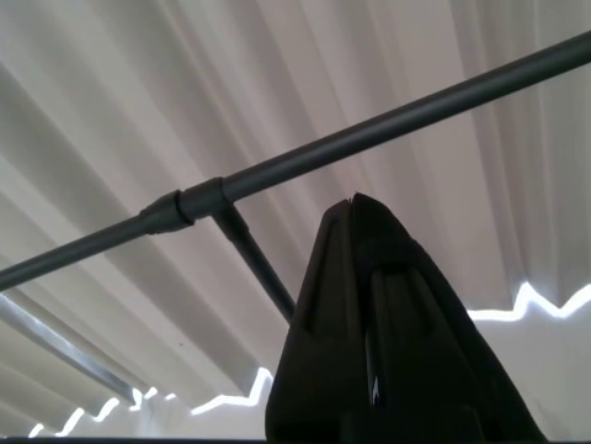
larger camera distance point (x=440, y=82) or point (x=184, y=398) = point (x=184, y=398)
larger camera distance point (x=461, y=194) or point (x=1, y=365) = point (x=1, y=365)
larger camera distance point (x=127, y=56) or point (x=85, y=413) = point (x=85, y=413)
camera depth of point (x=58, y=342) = 1.3 metres
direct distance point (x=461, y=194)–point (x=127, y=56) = 0.8 metres
